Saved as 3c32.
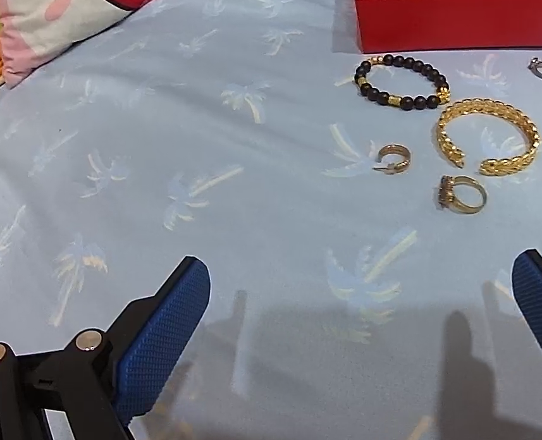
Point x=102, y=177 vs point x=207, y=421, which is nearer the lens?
point x=207, y=421

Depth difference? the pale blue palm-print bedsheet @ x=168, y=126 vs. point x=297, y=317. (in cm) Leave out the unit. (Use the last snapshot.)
10.5

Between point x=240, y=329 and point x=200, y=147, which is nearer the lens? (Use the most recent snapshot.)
point x=240, y=329

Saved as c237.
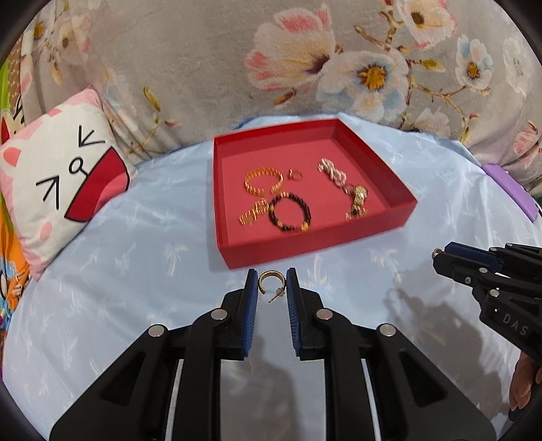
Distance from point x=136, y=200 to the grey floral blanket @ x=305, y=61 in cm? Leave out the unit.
41.0

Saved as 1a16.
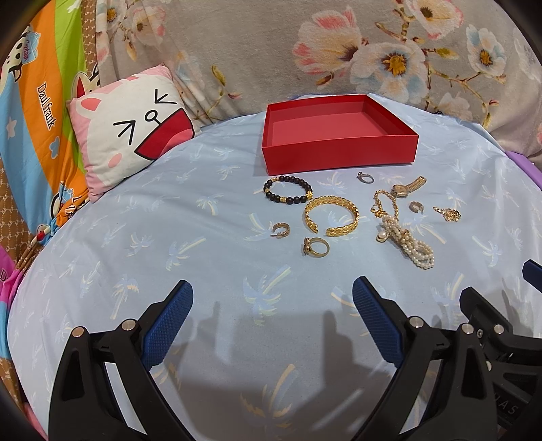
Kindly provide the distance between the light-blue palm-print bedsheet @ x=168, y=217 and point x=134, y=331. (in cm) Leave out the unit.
22.4

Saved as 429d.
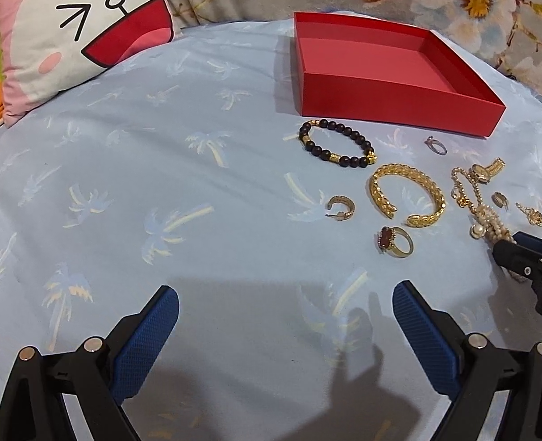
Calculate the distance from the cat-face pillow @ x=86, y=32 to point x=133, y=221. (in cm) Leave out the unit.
37.1

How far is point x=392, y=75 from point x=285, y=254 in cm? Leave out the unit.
31.3

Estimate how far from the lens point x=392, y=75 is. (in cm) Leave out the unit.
31.2

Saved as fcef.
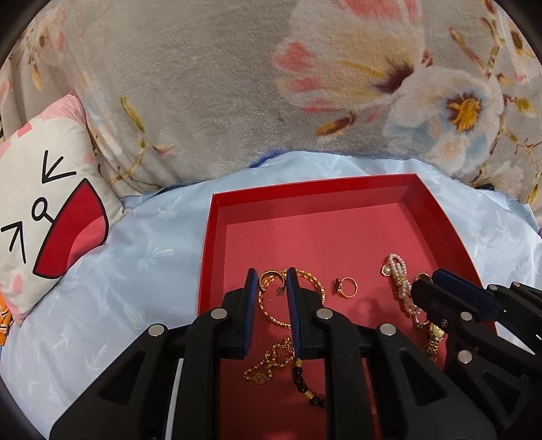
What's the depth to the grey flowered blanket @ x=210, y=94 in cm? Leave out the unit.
21.9

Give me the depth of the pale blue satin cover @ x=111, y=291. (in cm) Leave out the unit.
19.0

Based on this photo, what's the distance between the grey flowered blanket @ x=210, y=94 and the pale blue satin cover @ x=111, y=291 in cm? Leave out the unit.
27.6

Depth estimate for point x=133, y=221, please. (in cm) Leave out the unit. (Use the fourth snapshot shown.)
16.3

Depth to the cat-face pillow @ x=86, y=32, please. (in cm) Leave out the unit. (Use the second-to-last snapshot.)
27.9

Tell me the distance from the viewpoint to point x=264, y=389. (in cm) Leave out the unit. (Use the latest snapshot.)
12.6

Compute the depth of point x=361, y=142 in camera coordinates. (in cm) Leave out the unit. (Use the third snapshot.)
25.5

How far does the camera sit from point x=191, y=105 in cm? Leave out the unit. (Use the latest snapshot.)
23.0

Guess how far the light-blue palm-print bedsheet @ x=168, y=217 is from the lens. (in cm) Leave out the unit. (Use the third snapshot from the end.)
26.2

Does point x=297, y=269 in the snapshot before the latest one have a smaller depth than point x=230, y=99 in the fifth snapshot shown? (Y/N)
Y.

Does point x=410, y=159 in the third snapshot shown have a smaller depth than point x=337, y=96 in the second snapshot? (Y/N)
Y.

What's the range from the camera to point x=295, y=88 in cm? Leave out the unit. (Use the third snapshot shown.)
48.4

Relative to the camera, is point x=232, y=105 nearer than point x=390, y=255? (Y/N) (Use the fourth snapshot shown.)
N.

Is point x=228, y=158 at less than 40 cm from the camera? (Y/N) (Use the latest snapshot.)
Y.

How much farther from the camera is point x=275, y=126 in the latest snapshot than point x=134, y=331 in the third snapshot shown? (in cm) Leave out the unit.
19.4

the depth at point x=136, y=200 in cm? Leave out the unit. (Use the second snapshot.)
32.0

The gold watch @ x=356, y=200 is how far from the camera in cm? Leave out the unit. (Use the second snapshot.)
27.0

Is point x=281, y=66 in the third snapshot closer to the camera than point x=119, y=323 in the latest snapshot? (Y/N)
N.

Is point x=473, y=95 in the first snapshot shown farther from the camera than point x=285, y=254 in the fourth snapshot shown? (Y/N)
Y.

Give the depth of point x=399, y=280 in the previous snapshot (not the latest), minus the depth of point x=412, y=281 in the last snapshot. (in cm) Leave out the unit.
-2.8

